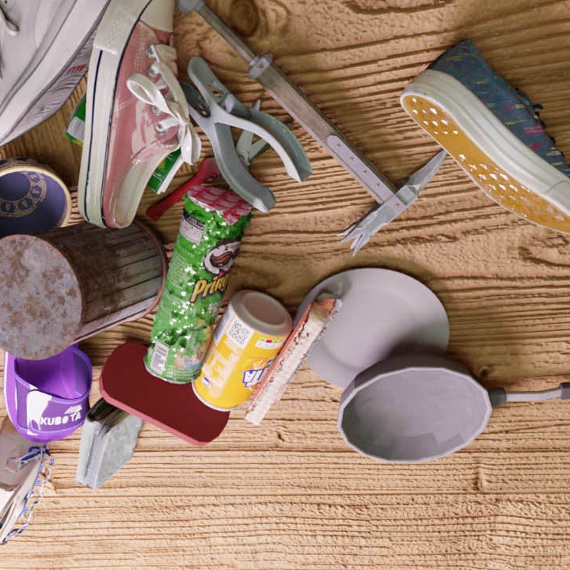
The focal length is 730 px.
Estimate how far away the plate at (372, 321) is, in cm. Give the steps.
Opposite edges: (305, 362), (446, 313)
Physical size ≈ 17.8 cm
Apparent size = √((446 - 305)² + (362 - 313)²) = 149 px
Depth = focal length × physical size / apparent size = 730 × 17.8 / 149 = 87.2 cm
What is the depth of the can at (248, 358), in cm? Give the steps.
Opposite edges: (269, 295), (212, 409)
Physical size ≈ 15.3 cm
Apparent size = √((269 - 212)² + (409 - 295)²) = 127 px
Depth = focal length × physical size / apparent size = 730 × 15.3 / 127 = 87.9 cm
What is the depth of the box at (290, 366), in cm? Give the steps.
Opposite edges: (333, 293), (248, 421)
Physical size ≈ 18.0 cm
Apparent size = √((333 - 248)² + (421 - 293)²) = 154 px
Depth = focal length × physical size / apparent size = 730 × 18.0 / 154 = 85.3 cm
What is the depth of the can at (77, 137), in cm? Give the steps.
Opposite edges: (72, 114), (174, 175)
Physical size ≈ 12.5 cm
Apparent size = √((174 - 72)² + (175 - 114)²) = 119 px
Depth = focal length × physical size / apparent size = 730 × 12.5 / 119 = 76.7 cm
